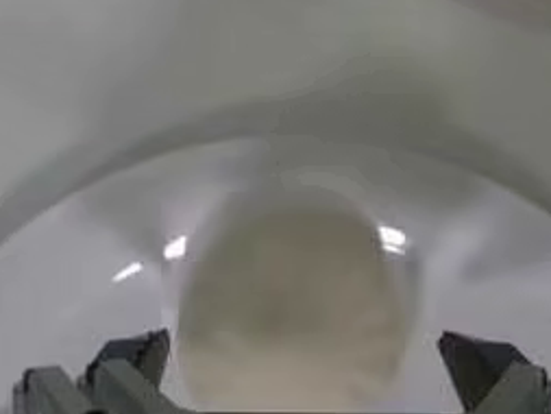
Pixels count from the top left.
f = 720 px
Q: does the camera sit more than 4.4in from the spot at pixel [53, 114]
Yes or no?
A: yes
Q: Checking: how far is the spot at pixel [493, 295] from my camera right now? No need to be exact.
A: 10in
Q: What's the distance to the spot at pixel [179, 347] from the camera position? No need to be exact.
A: 10in
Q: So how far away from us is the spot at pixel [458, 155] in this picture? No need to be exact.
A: 11in
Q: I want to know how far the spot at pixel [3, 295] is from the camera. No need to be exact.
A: 10in
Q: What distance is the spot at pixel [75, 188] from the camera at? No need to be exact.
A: 11in
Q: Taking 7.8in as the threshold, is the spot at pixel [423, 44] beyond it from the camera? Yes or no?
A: yes
